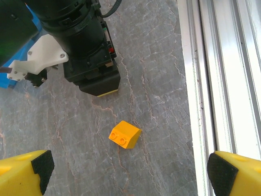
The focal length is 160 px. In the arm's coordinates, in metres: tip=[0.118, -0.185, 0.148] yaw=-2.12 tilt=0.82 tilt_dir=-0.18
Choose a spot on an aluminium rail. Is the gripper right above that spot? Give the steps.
Aluminium rail: pixel (220, 73)
Spot straight below the gripper: (170, 151)
Error right in the image ≈ 0.078 m
Error up in the image ≈ 0.103 m
Image right, in the arm's axes = (cos(yaw), sin(yaw)) = (cos(-2.12), sin(-2.12)) = (-0.522, -0.853)
Image up, in the arm's axes = (-sin(yaw), cos(yaw)) = (0.853, -0.522)
Move = error right · image right + error up · image up = 0.078 · (-0.522, -0.853) + 0.103 · (0.853, -0.522) = (0.047, -0.120) m
Goal = tip + move = (0.118, -0.185) + (0.047, -0.120) = (0.165, -0.305) m
Length of the move = √(0.047² + (-0.120)²) = 0.129 m
Lined up (within 0.02 m)? 0.129 ≥ 0.02, so no
